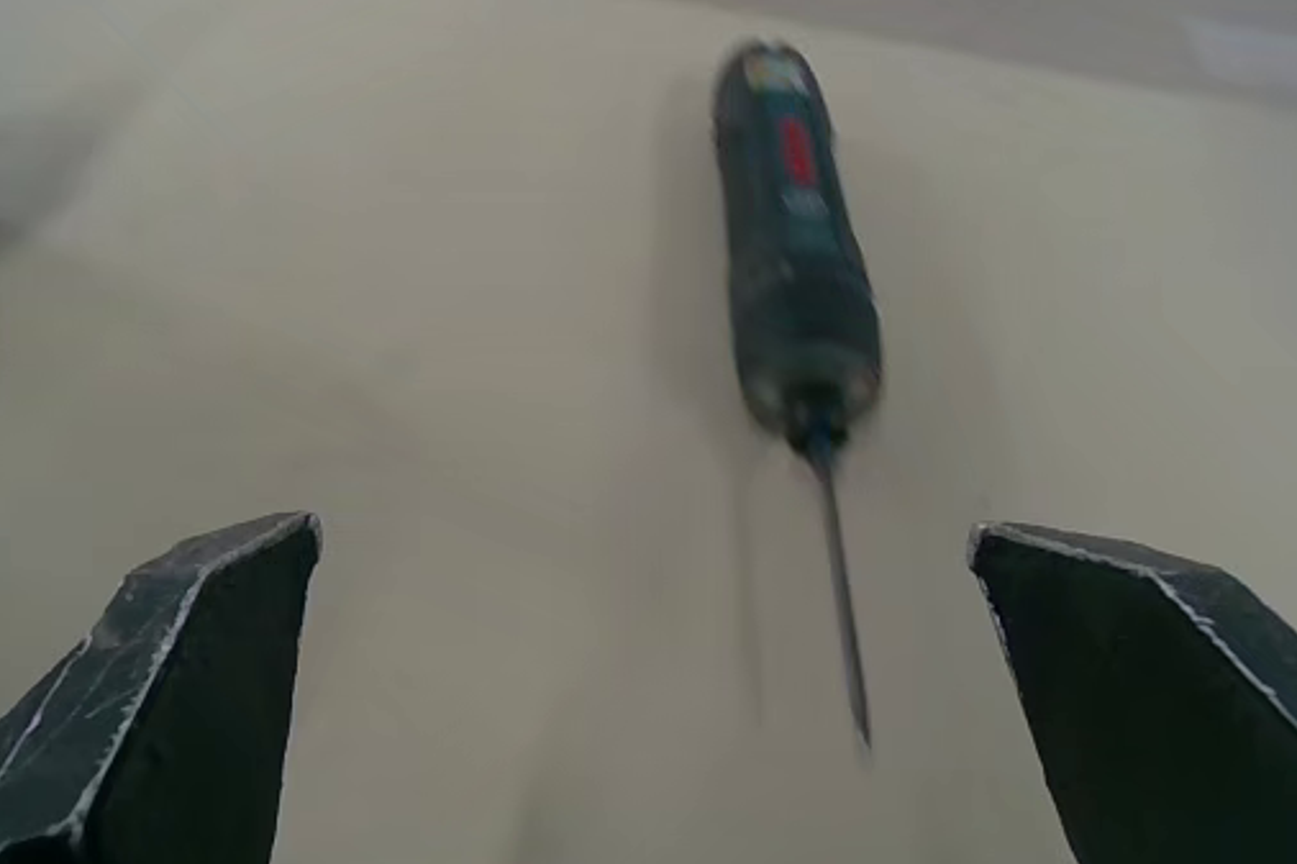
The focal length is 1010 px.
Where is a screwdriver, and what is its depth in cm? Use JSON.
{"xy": [795, 262], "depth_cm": 26.6}
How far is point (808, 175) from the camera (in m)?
0.293
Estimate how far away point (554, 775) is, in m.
0.197
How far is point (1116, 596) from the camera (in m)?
0.080
